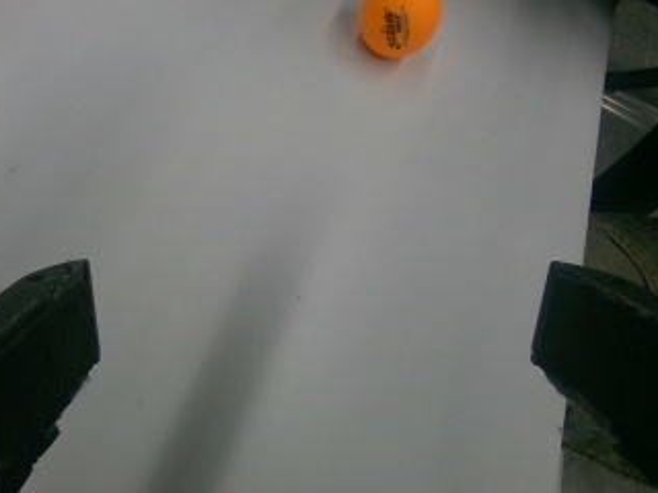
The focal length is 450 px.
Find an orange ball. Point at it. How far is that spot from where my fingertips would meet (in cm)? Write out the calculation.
Where the fingertips would meet: at (313, 276), depth ≈ 11.4 cm
Orange ball: at (397, 31), depth ≈ 21.1 cm
Forward = object depth - fingertip depth = 21.1 - 11.4 = 9.7 cm
Right of the fingertips ≈ 4.8 cm
Down from the fingertips ≈ -11.0 cm
Straight-line distance = sqrt(forward^2 + right^2 + down^2) = sqrt(9.7^2 + 4.8^2 + (-11.0)^2) = 15.4 cm
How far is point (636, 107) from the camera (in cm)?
114.6
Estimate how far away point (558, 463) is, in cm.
19.4
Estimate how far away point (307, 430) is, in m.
0.175
